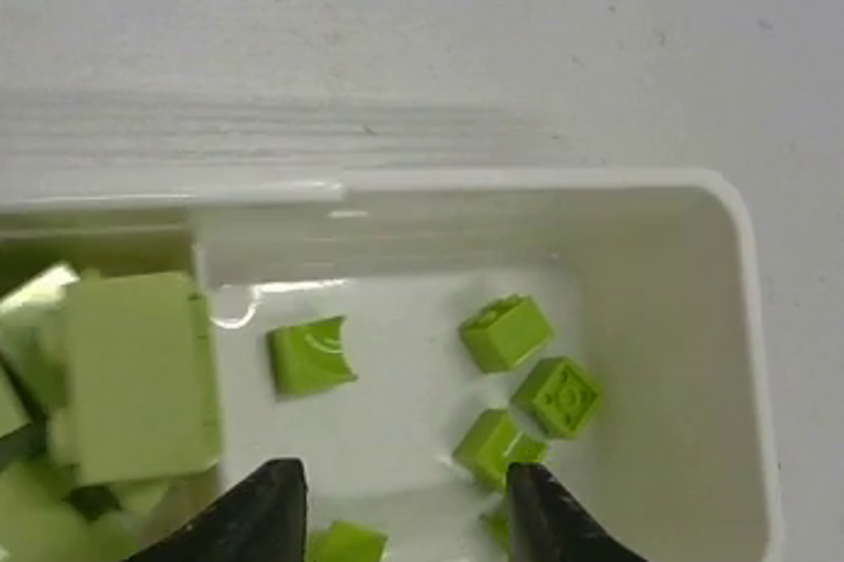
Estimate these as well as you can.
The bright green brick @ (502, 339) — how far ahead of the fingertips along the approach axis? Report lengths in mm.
76
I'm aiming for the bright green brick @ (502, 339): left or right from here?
right
